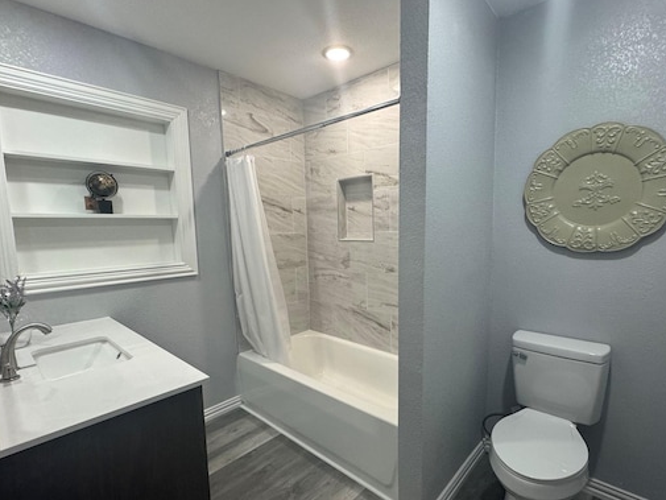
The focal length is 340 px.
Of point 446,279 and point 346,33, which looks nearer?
point 446,279

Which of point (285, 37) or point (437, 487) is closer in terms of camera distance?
point (437, 487)

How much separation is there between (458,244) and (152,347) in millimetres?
1402

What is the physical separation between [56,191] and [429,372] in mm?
2118

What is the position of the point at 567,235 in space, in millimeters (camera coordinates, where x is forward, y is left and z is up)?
(1588, -1125, 66)

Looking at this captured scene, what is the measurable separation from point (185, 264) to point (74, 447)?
147 centimetres

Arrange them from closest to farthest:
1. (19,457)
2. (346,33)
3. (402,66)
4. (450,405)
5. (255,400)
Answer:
1. (19,457)
2. (402,66)
3. (450,405)
4. (346,33)
5. (255,400)

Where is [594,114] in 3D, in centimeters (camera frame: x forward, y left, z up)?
(151, -117, 60)

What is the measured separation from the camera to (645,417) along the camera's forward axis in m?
1.45

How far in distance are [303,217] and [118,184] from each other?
1.31 m

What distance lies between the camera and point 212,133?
2.39m

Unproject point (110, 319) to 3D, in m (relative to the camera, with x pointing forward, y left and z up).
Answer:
(1.96, 1.25, -0.40)

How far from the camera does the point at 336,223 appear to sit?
2.70m

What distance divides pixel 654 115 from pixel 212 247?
2.46 metres

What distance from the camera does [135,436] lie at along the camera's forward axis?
39.8 inches

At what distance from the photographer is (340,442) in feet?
5.92

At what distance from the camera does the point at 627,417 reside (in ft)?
4.90

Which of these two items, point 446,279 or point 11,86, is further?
point 11,86

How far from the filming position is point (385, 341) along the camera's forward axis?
247cm

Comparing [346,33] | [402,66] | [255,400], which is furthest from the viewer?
[255,400]

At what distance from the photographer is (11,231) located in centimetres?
171

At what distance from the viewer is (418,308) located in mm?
1314

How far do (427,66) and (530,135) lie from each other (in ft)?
2.64
